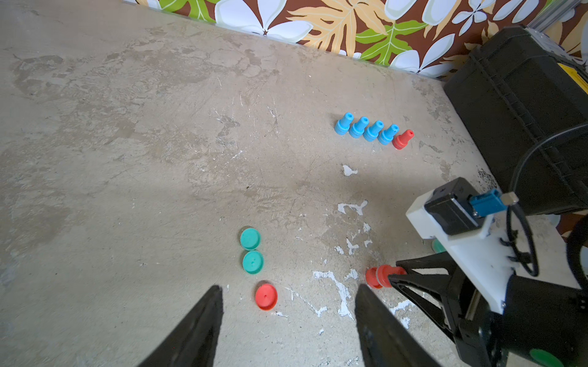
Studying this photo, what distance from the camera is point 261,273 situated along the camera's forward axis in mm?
257

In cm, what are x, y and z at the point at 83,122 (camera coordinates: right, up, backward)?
(-27.4, 7.2, -27.1)

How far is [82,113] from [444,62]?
89.2 centimetres

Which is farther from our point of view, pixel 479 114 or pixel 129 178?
pixel 479 114

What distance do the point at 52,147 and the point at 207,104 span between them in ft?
0.64

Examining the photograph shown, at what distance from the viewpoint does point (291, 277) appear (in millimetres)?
266

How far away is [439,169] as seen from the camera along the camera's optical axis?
0.45 metres

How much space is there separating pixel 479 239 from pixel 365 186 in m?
0.22

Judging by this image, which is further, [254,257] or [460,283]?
[254,257]

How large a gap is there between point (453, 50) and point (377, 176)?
53.8cm

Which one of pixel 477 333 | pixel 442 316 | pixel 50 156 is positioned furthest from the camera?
pixel 50 156

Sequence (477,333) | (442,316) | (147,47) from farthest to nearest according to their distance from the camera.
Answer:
(147,47), (442,316), (477,333)

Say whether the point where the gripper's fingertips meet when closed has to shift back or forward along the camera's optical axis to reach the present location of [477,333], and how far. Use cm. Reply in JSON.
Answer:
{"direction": "forward", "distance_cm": 5.5}

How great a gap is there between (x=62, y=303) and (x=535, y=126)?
79.5cm

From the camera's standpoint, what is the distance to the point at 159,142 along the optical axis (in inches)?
11.42

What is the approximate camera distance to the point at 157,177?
0.884 feet

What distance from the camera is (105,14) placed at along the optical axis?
1.187 feet

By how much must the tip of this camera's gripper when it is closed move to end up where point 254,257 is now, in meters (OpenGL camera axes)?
(-0.047, -0.040, -0.165)

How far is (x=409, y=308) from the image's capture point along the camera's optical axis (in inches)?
11.63

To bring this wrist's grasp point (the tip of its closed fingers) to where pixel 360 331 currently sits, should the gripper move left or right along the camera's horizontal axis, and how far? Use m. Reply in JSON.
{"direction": "right", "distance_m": 0.030}

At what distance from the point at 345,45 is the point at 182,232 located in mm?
582

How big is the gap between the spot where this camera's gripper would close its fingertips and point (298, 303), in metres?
0.18

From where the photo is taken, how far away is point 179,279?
0.23m

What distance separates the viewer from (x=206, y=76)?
1.210ft

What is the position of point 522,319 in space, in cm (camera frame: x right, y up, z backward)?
(16.9, -9.5, -15.1)

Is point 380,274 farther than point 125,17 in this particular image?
No

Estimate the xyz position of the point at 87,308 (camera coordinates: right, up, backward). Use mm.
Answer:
(-196, -115, -198)
